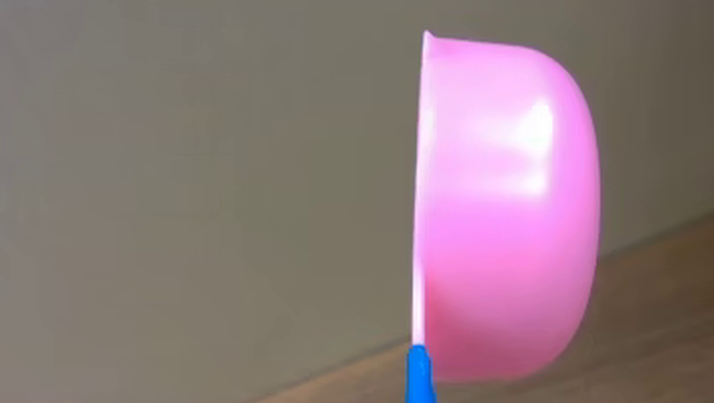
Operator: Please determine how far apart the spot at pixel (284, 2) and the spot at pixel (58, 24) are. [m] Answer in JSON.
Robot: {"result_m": 0.141}
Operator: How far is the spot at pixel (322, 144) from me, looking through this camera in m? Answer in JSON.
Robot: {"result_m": 0.503}
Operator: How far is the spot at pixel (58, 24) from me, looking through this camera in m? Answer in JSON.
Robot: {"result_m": 0.435}
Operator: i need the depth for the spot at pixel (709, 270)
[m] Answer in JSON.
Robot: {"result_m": 0.550}
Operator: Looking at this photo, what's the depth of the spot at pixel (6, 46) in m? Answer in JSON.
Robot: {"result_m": 0.437}
